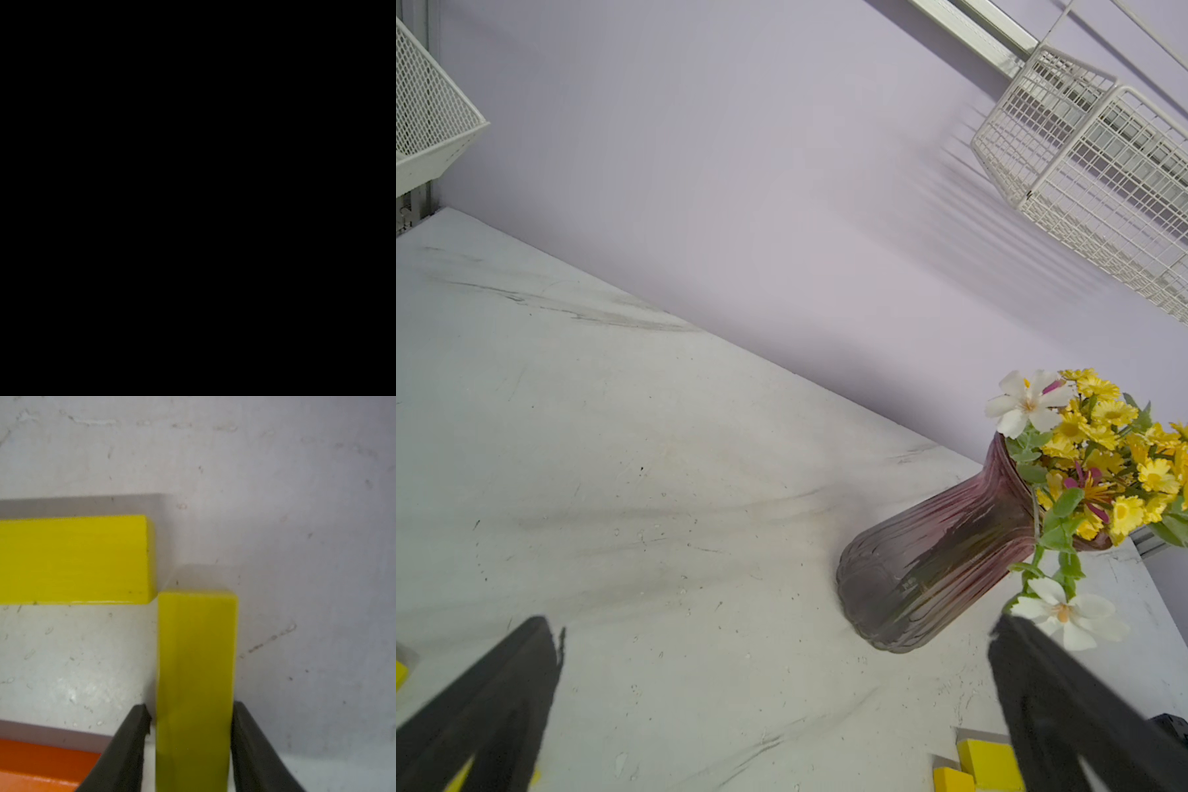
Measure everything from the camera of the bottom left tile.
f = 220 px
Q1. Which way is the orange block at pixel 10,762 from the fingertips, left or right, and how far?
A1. Left: 7.5 cm

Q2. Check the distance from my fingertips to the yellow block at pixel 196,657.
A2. 3.4 cm

